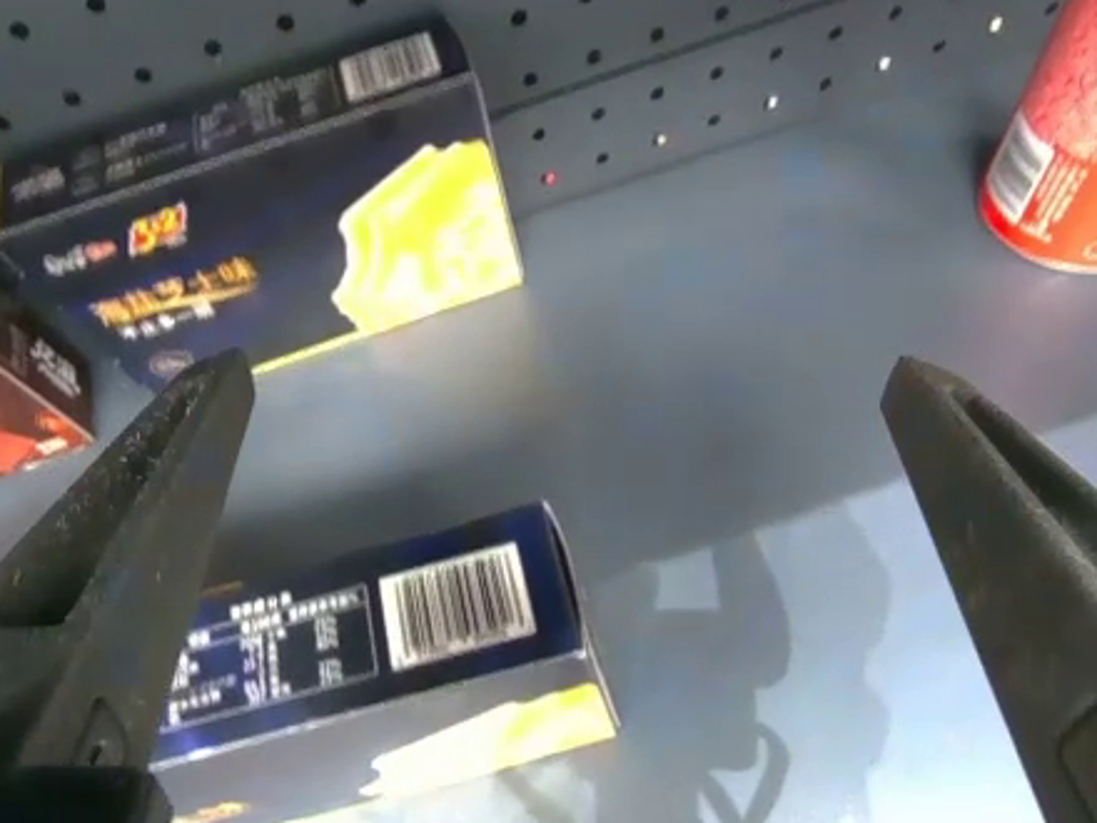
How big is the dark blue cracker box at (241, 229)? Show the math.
Real size ≈ 16.1 cm
Edges: (31, 296), (490, 151)
Size in pixels = √((490 − 31)² + (296 − 151)²) = 481 px
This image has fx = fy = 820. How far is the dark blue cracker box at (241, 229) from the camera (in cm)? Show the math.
Depth = focal length × real size ÷ size in pixels = 820 × 16.1 ÷ 481 = 27.4 cm
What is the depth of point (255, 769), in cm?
17.1
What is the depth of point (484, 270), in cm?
32.3
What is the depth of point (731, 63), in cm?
31.9
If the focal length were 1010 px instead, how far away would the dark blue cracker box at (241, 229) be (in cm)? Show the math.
Depth = focal length × real size ÷ size in pixels = 1010 × 16.1 ÷ 481 = 33.8 cm
